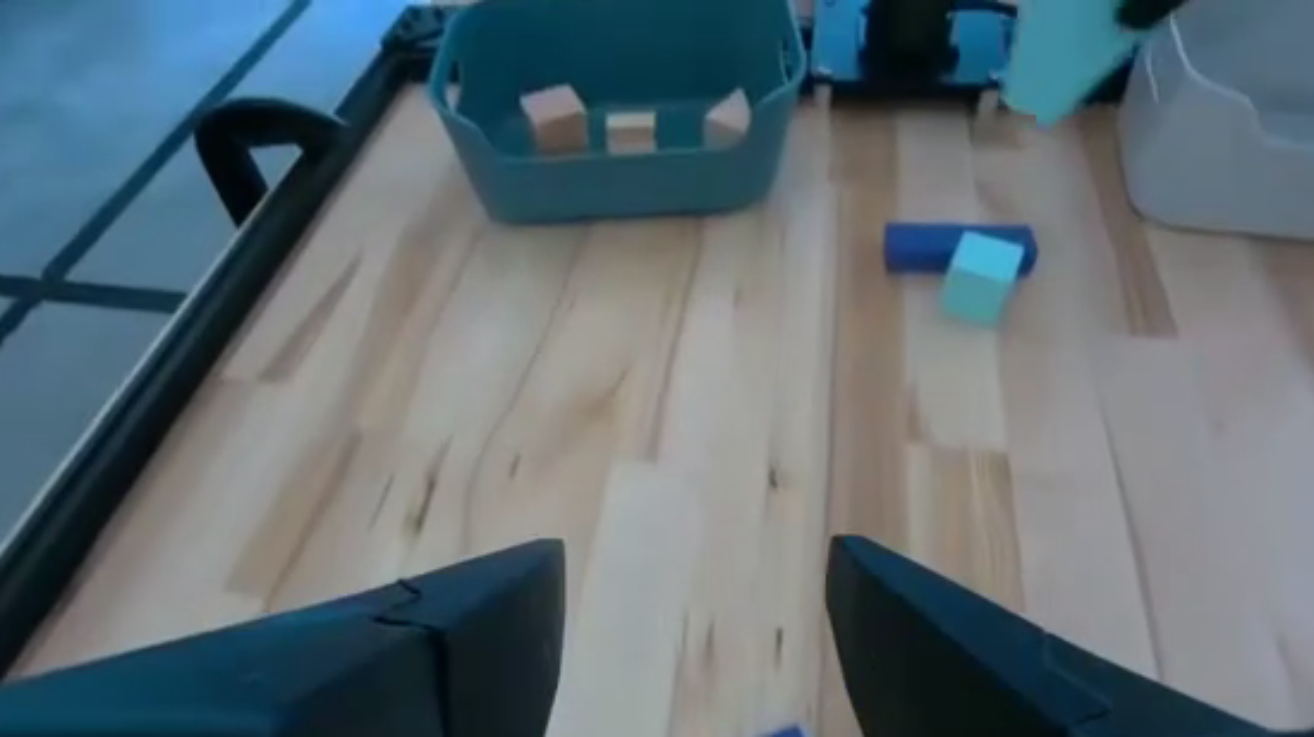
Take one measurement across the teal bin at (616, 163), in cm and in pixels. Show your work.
True size ~ 18.8 cm
Opposite edges: (436, 112), (791, 112)
Apparent size = 791 - 436 = 355 px
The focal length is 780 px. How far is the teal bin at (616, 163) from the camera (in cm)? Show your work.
Distance = focal length * true size / apparent size = 780 * 18.8 / 355 = 41.3 cm
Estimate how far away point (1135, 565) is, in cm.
30.8
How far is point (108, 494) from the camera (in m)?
0.358
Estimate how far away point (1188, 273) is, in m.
0.403
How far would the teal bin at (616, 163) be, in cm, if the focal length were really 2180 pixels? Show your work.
Distance = focal length * true size / apparent size = 2180 * 18.8 / 355 = 115.4 cm
